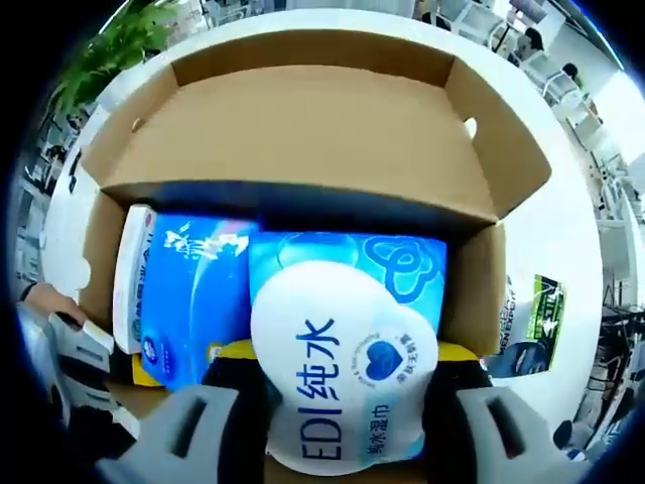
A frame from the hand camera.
- Is the separation between the white wipes pack at (x=343, y=378) and the camera under 40 mm?
1: Yes
2: No
- 2
- Is the separation between the lid at (x=302, y=131) and the camera under 40 mm?
1: Yes
2: No
- 2
- Is the separation between the light blue pack at (x=398, y=267) and the camera under 51 mm?
1: No
2: Yes
- 1
- Is the separation between the spot at pixel (x=176, y=245) and the camera under 52 mm?
1: No
2: Yes
- 1
